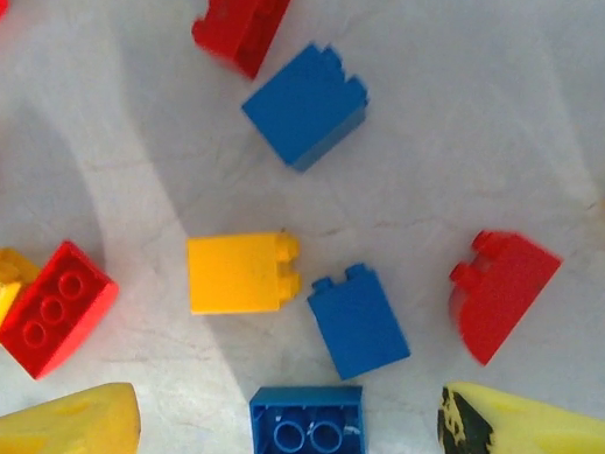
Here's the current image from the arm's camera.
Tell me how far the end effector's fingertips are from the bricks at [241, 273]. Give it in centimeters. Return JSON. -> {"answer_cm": 9.7}
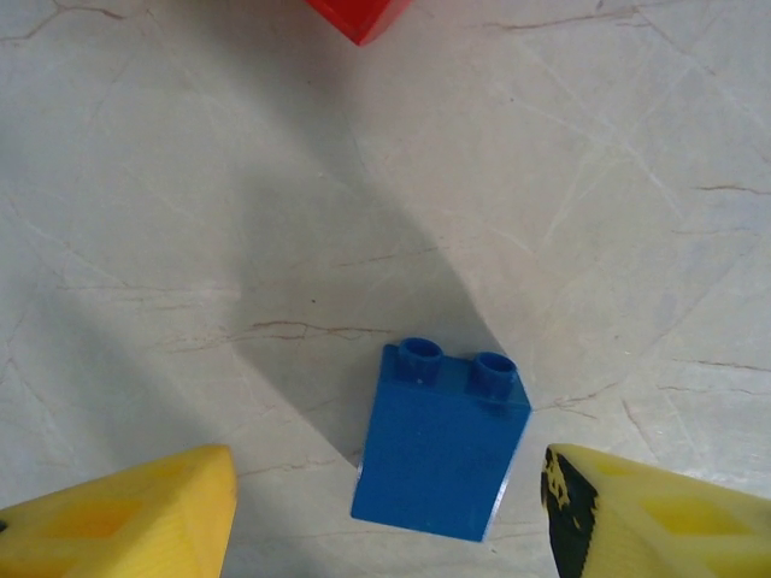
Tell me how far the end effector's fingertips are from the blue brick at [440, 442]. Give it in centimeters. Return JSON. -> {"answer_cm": 1.4}
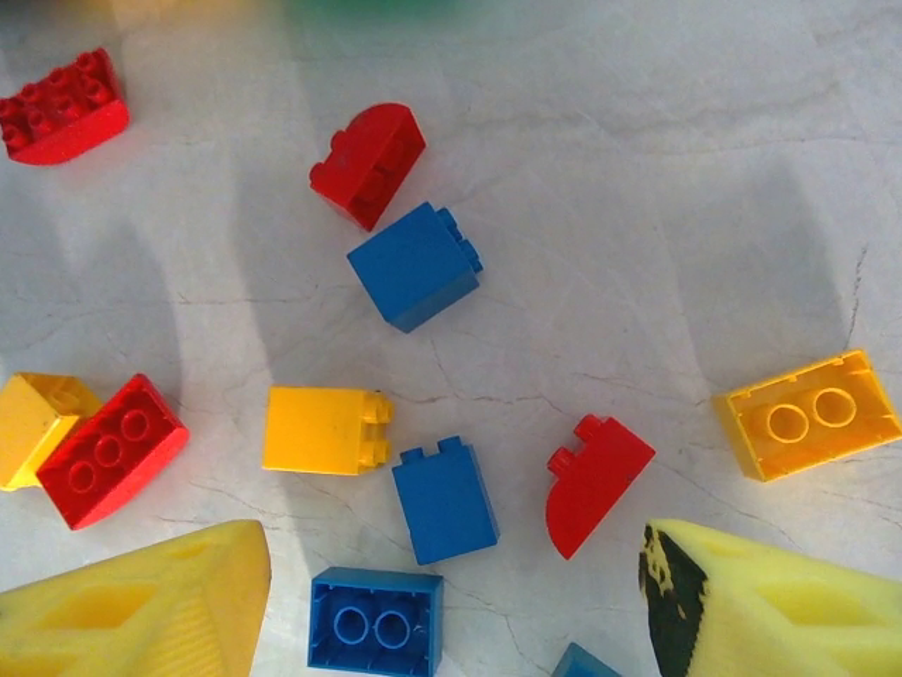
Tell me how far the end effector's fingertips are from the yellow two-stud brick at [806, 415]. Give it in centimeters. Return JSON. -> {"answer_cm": 15.7}
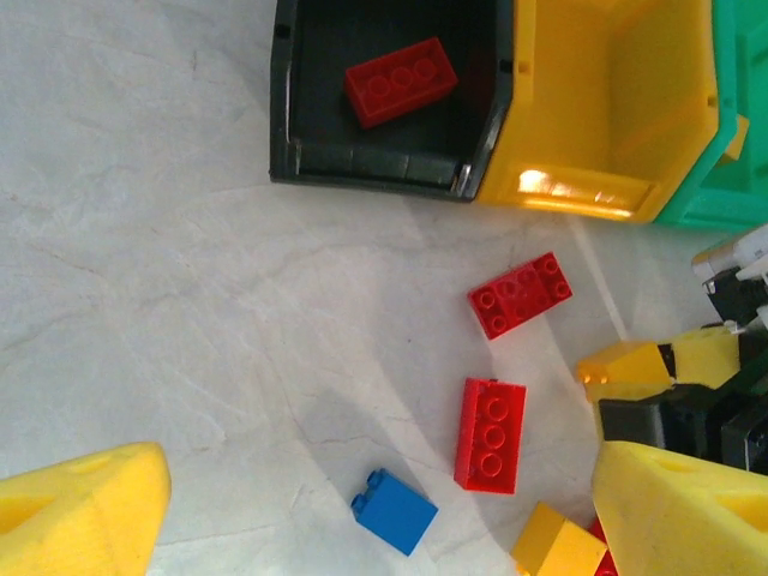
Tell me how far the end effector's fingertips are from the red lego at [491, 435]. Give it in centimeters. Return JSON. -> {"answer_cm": 20.6}
